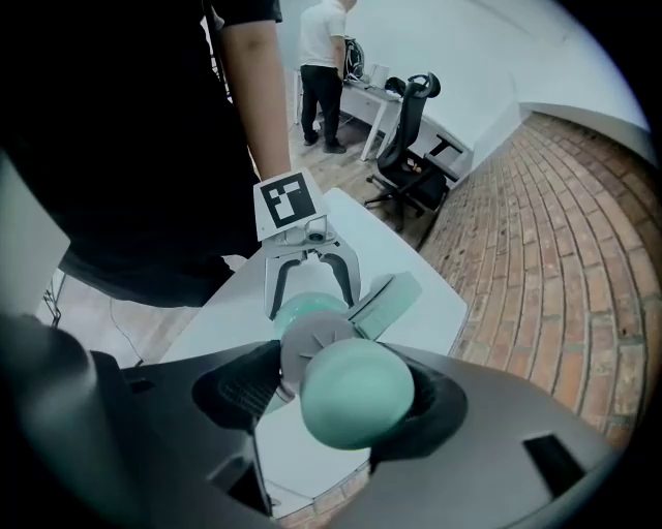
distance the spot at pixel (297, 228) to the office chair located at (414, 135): 126.7cm
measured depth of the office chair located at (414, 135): 81.9cm
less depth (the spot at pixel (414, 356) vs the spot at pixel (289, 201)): the spot at pixel (414, 356)
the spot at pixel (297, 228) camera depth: 18.8cm
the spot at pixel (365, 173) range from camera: 150.8cm
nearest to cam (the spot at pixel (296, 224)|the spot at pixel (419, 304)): the spot at pixel (296, 224)
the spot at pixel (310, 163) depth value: 146.6cm
